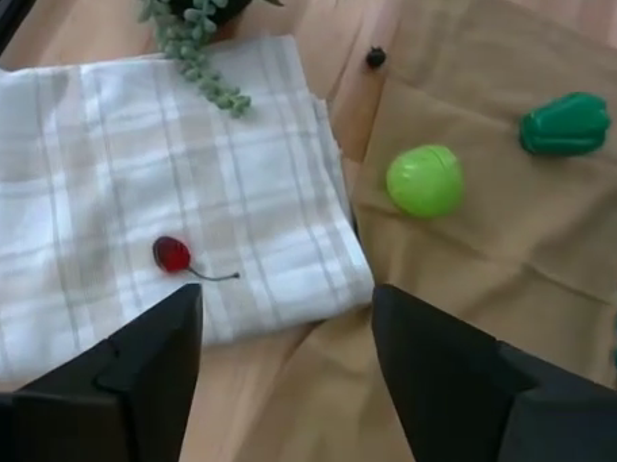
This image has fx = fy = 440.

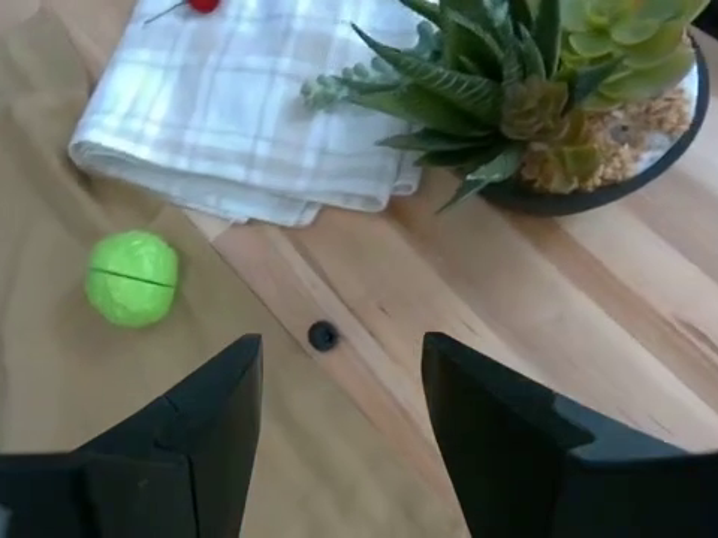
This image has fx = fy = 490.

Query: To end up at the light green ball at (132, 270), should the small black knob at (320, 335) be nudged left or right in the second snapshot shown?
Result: left
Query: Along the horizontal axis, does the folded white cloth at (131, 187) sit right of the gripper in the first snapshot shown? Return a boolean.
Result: False
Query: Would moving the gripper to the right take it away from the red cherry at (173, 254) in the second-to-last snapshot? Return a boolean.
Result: True
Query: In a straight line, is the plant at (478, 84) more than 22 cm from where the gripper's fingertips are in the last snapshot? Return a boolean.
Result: False
